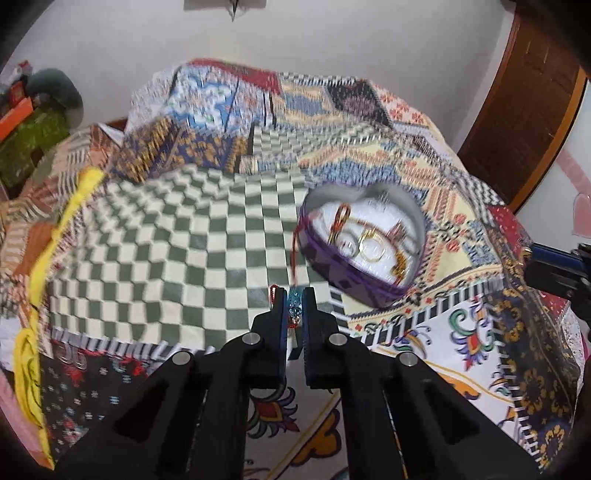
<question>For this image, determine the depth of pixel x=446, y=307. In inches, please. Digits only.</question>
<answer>4.9</answer>
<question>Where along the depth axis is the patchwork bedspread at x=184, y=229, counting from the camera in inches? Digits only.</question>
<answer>6.3</answer>
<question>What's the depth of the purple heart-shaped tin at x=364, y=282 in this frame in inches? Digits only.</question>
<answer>5.4</answer>
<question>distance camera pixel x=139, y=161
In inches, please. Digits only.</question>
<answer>8.7</answer>
